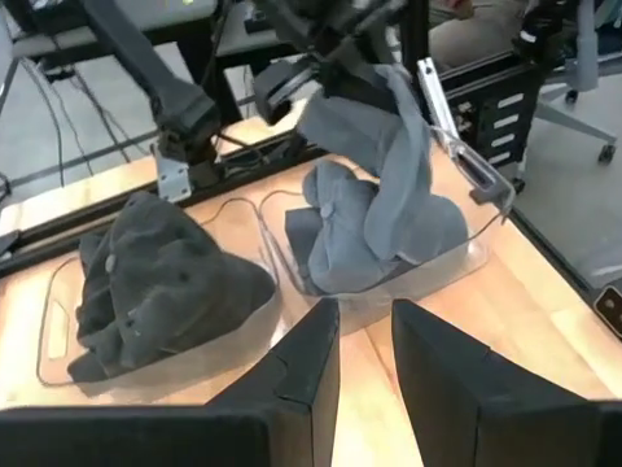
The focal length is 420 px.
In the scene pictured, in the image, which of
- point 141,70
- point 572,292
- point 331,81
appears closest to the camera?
point 331,81

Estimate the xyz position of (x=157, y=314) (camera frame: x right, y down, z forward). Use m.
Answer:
(-0.136, 0.072, 0.375)

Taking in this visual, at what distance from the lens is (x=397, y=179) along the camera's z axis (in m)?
0.36

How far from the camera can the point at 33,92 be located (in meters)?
3.06

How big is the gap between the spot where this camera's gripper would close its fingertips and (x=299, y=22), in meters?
0.29

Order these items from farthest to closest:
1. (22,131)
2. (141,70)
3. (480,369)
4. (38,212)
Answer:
(22,131), (38,212), (141,70), (480,369)

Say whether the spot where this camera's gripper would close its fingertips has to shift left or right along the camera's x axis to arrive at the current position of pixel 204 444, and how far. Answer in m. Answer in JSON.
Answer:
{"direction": "left", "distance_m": 0.022}

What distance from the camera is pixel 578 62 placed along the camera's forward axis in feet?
4.21

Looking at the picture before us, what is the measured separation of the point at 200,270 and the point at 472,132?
1.864 ft

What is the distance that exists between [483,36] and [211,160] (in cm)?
56.7

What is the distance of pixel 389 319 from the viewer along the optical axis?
48.1 centimetres

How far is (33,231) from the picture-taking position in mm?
684

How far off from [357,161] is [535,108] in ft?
1.75

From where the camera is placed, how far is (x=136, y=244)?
411mm

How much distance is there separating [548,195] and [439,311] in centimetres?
129.6

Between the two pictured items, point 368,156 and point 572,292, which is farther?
point 572,292

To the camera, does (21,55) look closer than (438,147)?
No

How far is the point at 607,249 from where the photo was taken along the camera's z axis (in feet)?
2.63

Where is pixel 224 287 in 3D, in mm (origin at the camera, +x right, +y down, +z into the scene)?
(-86, 54, 424)

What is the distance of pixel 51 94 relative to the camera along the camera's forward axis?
9.818ft

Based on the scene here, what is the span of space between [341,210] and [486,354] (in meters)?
0.33

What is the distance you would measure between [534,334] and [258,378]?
453mm

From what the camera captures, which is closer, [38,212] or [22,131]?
[38,212]

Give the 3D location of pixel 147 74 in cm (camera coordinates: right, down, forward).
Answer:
(-21.6, -20.9, 55.7)

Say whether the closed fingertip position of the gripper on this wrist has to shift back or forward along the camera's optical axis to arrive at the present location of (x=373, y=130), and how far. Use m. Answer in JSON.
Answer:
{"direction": "forward", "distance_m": 0.262}

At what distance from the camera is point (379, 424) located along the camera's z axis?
0.41 m

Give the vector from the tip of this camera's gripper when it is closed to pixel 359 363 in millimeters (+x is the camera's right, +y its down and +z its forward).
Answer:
(41, 122, 346)
